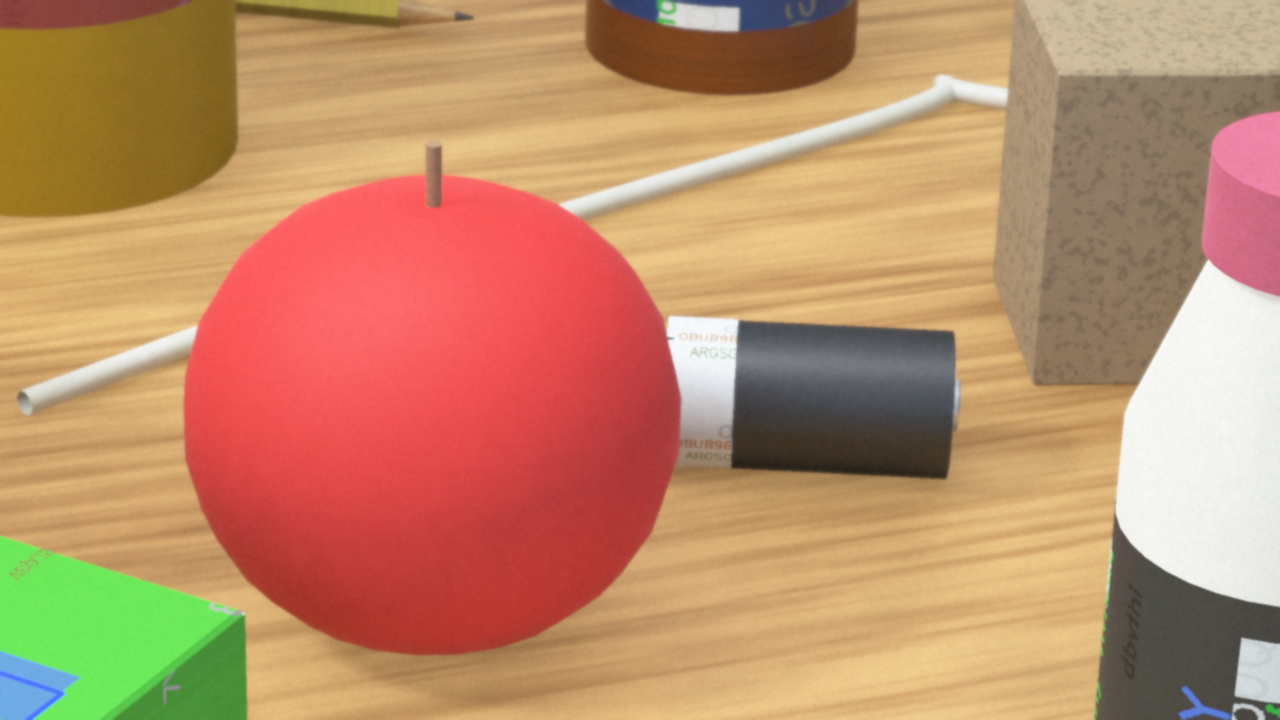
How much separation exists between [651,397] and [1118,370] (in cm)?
14.1

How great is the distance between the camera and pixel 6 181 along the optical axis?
730mm

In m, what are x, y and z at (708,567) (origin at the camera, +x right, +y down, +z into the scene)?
(0.011, 0.035, 0.618)

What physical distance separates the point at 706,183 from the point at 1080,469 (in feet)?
0.444

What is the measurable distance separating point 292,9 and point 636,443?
0.290 metres

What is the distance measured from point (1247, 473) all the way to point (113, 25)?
0.327m

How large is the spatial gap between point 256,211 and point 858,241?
4.73 inches

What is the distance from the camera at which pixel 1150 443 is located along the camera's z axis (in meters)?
0.468

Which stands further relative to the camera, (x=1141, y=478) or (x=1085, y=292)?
(x=1085, y=292)

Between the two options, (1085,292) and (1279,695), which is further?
(1085,292)

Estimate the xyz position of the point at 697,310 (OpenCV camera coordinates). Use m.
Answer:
(0.011, -0.009, 0.705)

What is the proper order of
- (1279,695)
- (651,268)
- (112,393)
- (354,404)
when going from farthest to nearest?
1. (651,268)
2. (112,393)
3. (354,404)
4. (1279,695)

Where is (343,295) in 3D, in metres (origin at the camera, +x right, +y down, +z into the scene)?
(-0.044, -0.010, 0.555)

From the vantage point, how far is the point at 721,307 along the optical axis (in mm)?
707

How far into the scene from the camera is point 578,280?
0.564 metres

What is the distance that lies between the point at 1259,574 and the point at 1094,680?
131 mm

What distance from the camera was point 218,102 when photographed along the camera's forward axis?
0.750 m

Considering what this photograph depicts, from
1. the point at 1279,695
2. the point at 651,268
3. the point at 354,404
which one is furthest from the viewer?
the point at 651,268

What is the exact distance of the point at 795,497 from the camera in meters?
0.641

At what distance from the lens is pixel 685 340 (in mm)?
637

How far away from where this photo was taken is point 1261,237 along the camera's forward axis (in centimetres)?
45.1

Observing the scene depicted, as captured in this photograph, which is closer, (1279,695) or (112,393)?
(1279,695)

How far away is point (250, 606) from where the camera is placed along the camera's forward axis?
23.71 inches
